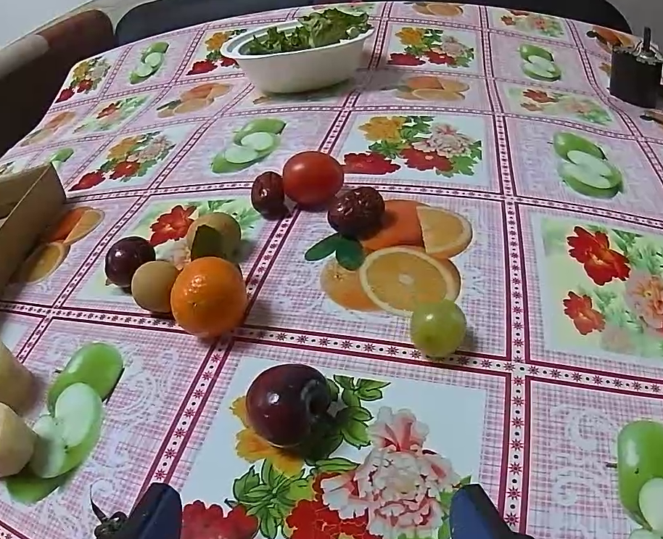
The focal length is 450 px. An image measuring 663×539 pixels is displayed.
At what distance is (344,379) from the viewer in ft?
0.545

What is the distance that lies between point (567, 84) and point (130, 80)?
1.766 feet

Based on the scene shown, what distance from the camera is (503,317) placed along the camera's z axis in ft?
0.595

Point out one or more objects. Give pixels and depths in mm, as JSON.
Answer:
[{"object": "dark plum", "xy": [286, 406], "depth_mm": 136}, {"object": "green grape", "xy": [438, 328], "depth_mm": 161}, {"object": "dark cup", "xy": [635, 76], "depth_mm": 354}]

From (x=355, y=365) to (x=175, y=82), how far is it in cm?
48.4

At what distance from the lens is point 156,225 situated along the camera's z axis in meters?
0.273

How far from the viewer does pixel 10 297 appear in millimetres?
245

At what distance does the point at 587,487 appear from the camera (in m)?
0.119

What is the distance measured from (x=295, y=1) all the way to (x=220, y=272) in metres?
1.478

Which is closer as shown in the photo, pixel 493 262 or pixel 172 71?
pixel 493 262

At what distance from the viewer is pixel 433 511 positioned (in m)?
0.121

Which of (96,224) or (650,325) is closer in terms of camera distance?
(650,325)

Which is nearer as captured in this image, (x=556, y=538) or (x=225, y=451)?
(x=556, y=538)

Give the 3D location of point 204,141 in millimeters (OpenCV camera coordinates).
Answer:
(-104, -112, 358)

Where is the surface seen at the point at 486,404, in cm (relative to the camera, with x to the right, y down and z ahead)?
(5.7, 4.7, 15.0)

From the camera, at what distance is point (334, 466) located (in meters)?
0.138

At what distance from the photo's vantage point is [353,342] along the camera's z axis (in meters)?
0.180

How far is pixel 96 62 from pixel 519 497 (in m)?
0.745
